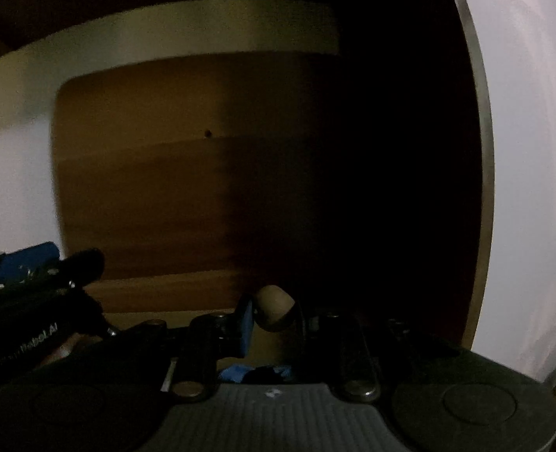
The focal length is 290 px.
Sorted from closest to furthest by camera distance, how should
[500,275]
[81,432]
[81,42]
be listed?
[81,432] < [81,42] < [500,275]

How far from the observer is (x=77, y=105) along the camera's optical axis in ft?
0.72

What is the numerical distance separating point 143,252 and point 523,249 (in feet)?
1.52

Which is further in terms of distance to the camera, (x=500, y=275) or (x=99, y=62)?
(x=500, y=275)

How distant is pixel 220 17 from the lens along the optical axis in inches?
9.17

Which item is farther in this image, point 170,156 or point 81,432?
point 170,156

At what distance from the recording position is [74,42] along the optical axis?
207mm

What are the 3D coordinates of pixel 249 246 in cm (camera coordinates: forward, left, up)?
(26.6, 2.6, -1.8)

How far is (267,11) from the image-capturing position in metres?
0.24

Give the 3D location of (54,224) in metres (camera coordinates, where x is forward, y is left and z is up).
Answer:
(0.233, 0.228, 0.003)

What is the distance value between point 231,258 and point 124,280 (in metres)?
0.11

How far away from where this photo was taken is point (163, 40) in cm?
22.7

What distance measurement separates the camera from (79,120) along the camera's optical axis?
0.726 feet

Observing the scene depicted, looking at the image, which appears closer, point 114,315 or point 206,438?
point 206,438

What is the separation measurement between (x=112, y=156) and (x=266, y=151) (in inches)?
5.69

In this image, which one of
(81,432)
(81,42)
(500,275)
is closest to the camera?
(81,432)

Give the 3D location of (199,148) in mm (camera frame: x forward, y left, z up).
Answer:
(248, 70, 69)

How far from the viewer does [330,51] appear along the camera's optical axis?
0.25 metres

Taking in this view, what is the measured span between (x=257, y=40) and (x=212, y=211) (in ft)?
0.57

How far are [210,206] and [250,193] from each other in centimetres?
3.8

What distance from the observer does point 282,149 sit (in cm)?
26.0

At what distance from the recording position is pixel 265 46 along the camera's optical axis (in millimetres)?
245

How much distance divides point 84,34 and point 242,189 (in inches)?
9.87
